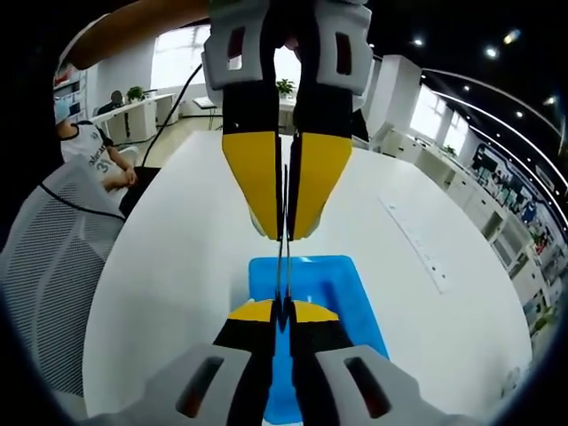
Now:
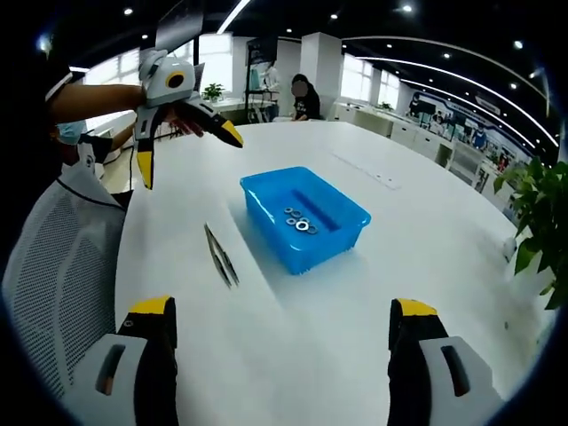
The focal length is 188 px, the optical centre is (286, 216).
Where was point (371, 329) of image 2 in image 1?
out of view
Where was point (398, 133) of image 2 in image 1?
[457, 186]
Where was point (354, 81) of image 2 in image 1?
[426, 115]
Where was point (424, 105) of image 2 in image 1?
[487, 160]
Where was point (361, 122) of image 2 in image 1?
[424, 163]
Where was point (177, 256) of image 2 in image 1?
[150, 324]
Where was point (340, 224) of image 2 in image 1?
hidden
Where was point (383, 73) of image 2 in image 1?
[455, 114]
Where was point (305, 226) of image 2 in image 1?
hidden
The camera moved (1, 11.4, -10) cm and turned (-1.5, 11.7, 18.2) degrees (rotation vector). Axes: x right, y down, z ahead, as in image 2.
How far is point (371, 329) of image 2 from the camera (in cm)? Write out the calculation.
Same point in image 1: out of view, so can't triangulate
Depth by eye ≈ 15.9 cm
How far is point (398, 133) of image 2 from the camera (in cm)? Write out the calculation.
Same point in image 1: (457, 186)
Lens distortion: too large to triangulate
Depth by eye ≈ 216.2 cm
